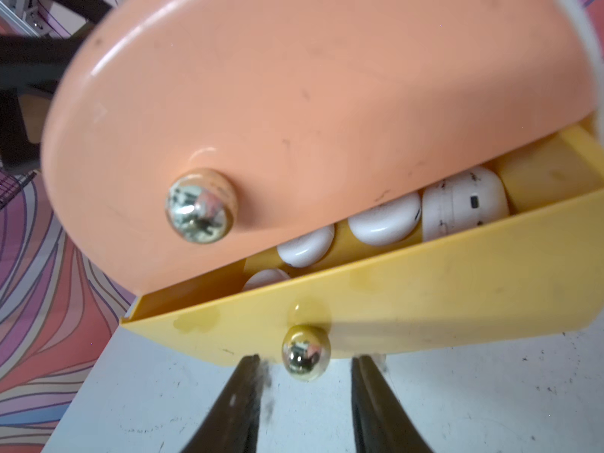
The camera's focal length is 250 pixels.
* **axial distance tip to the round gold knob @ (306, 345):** 1.0 in
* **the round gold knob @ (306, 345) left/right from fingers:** left: 0.1 in
